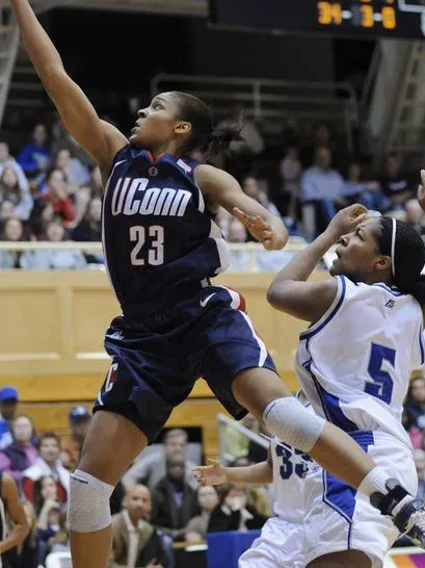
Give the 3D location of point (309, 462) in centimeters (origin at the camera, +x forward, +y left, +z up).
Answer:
(734, -48, -89)

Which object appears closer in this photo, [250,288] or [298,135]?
[250,288]

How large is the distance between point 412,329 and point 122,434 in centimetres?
122

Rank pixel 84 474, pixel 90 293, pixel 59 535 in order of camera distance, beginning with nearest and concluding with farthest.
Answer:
pixel 84 474
pixel 59 535
pixel 90 293

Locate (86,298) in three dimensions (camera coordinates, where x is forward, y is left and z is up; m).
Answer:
(15.53, 1.33, -0.15)

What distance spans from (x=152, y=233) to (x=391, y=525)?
1.45 meters

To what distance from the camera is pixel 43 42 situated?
5.88 meters

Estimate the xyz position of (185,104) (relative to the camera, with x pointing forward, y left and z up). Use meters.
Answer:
(6.04, 0.11, 0.74)

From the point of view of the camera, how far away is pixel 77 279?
15.5 m

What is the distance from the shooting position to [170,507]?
13031mm

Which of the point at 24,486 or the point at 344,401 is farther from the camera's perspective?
the point at 24,486

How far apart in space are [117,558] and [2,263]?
4360 mm

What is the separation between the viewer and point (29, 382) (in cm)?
1526

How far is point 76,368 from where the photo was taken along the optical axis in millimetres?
15409

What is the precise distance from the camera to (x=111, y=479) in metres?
5.66

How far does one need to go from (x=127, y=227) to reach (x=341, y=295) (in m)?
0.88

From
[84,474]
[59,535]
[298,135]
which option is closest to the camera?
[84,474]

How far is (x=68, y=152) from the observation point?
18.0 m

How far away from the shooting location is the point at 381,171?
21.6m

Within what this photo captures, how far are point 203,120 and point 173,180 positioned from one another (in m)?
0.35

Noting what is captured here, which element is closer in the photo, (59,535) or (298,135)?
(59,535)

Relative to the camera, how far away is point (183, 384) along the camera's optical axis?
5.78 m

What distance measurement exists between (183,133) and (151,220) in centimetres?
46
